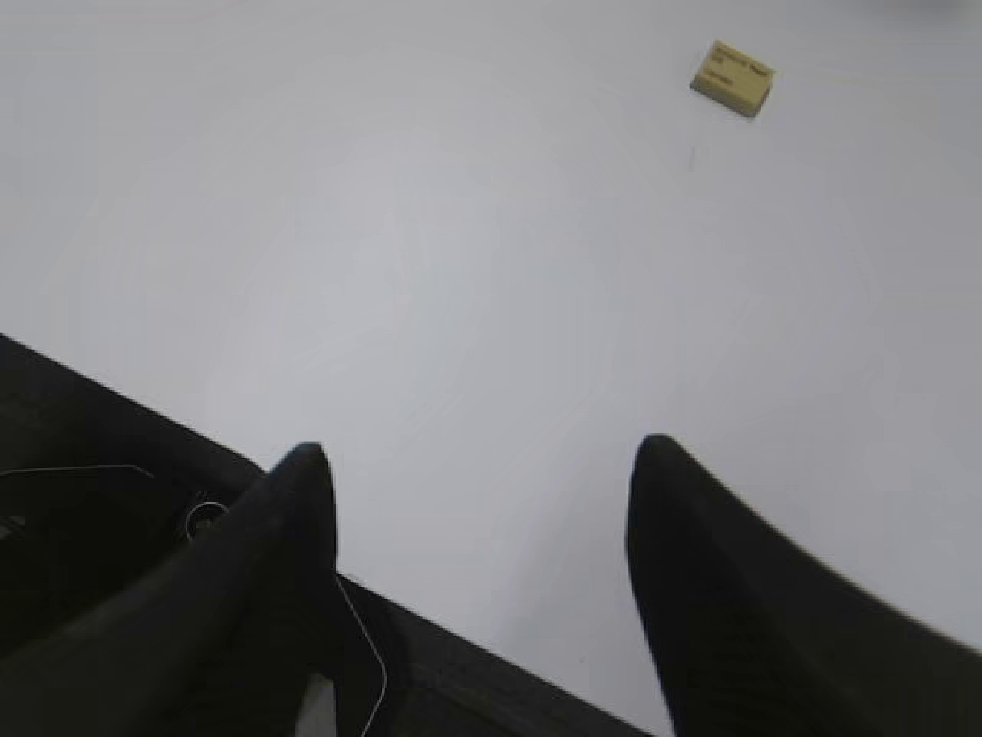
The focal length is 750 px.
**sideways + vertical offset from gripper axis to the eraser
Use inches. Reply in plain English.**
The horizontal and vertical correction to target the eraser is 4.6 inches right and 1.5 inches up.

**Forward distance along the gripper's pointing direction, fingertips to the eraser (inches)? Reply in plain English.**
Projected onto the approach axis, the distance from the fingertips to the eraser comes to 10.3 inches.

